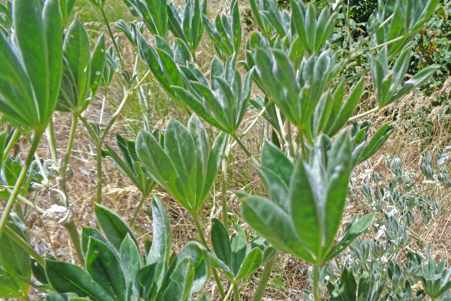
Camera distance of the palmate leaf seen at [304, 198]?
22.3 cm.
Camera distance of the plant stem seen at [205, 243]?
36.1 cm.
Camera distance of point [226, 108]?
33.8 cm.
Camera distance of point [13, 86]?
26.3 cm.
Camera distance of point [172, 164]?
32.8 cm.
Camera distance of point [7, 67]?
25.5 cm.
